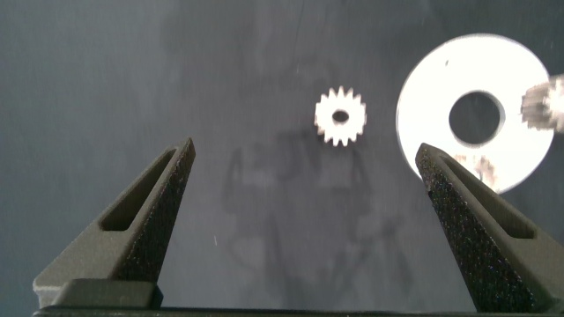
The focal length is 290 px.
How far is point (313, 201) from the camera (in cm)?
26.4
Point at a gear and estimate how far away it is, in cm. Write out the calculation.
Pixel: (341, 104)
Edge pixels: (340, 86), (340, 141)
Apparent size = 141 - 86 = 55 px
True size ≈ 4.5 cm
Depth = focal length * true size / apparent size = 290 * 4.5 / 55 = 23.7 cm
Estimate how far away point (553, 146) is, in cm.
25.7
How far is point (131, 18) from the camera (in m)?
0.250
